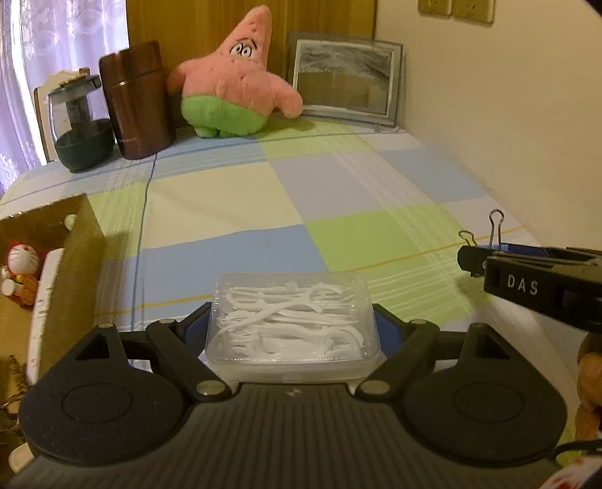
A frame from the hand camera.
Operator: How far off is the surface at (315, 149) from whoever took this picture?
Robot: approx. 413 millimeters
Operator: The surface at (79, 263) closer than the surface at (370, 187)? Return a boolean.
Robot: true
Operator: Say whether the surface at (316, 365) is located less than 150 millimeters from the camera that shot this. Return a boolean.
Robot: true
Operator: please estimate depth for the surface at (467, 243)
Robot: approx. 265 millimeters
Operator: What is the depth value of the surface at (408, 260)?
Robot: approx. 248 millimeters
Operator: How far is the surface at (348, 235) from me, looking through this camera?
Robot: approx. 273 millimeters
